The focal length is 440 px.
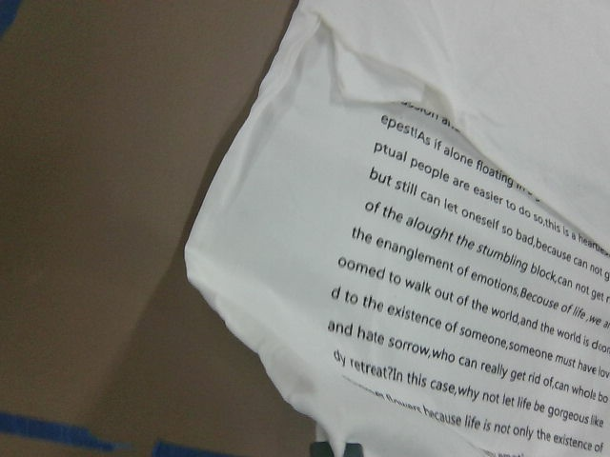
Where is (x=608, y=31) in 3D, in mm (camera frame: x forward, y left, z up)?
(367, -253, 166)

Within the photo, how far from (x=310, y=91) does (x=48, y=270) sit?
0.591 feet

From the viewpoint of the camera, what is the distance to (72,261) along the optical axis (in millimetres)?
237

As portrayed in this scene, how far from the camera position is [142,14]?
0.819 ft

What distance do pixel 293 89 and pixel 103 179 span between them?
0.122 m

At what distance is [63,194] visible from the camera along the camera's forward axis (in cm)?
23.9

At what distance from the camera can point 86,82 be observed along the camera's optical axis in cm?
24.2

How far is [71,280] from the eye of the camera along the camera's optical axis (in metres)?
0.236

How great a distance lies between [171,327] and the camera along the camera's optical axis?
25.1 cm

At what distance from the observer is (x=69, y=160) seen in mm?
240

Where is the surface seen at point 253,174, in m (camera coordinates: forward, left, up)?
(0.262, 0.031, 0.033)

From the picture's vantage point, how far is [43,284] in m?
0.232

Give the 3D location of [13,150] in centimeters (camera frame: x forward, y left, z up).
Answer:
(23.2, 15.3, 4.2)

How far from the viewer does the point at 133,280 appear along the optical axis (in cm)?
24.5
